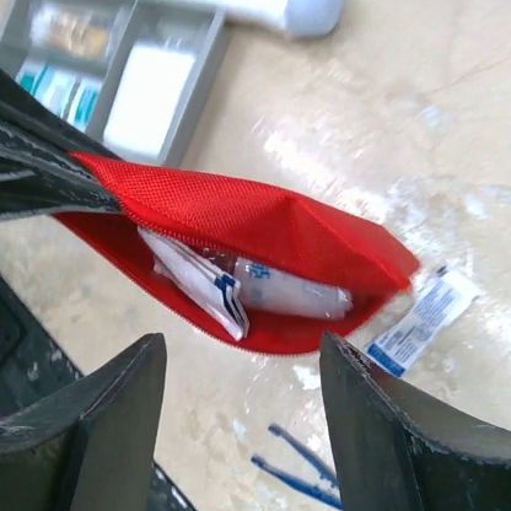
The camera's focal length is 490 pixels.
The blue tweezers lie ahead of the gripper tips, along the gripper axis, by 0.047 m.
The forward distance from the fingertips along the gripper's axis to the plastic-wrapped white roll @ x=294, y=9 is 0.300 m.
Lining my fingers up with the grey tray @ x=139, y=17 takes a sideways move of 0.092 m to the left.
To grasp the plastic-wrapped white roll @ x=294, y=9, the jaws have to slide right.
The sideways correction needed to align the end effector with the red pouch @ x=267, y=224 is 0.008 m to the right.
